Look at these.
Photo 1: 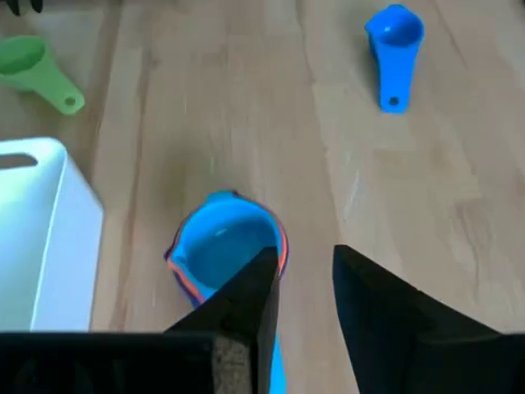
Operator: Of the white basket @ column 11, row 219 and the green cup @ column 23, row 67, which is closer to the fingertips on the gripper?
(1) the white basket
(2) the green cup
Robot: 1
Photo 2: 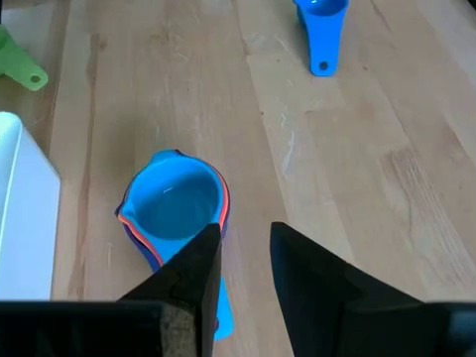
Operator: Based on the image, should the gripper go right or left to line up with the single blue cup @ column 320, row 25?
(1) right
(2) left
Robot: 1
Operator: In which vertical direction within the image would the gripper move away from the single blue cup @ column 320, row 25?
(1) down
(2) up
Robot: 1
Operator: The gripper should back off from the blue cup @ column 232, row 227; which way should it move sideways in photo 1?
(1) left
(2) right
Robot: 2
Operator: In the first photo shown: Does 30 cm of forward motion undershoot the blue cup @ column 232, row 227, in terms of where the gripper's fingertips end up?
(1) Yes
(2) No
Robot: 2
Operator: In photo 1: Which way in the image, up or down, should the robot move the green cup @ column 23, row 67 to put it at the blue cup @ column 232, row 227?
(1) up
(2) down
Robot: 2
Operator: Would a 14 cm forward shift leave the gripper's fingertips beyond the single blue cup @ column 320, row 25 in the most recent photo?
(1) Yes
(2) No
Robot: 2
